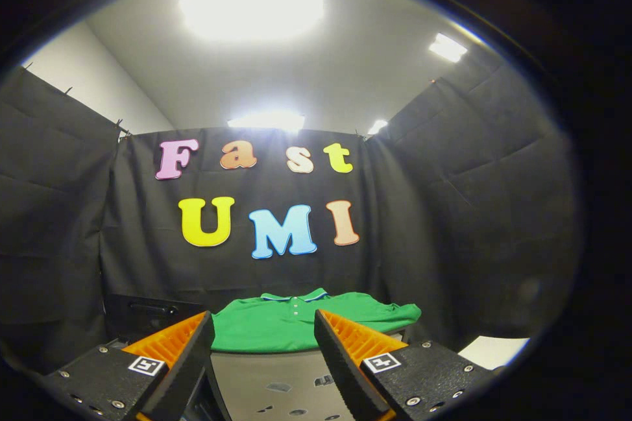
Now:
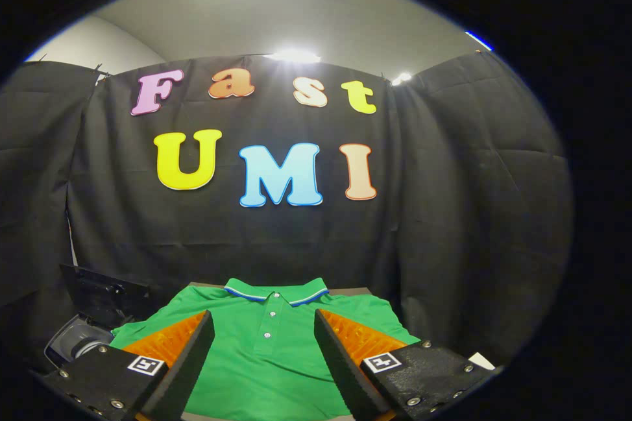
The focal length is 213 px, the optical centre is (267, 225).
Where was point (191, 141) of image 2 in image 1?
[209, 206]
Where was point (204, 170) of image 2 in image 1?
[222, 231]
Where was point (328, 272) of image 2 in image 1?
hidden
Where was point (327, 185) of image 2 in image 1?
[319, 237]
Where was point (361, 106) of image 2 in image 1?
[340, 167]
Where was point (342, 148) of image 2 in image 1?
[328, 205]
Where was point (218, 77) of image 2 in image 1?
[227, 149]
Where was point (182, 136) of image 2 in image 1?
[202, 202]
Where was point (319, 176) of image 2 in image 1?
[312, 230]
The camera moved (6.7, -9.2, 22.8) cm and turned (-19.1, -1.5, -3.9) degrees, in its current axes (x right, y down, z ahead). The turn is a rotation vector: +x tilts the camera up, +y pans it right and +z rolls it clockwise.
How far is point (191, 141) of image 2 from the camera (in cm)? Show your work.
Match in image 1: (209, 206)
Lens distortion: too large to triangulate
Estimated depth ~ 86.7 cm
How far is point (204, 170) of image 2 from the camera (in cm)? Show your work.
Match in image 1: (222, 231)
Lens distortion: too large to triangulate
Estimated depth ~ 89.2 cm
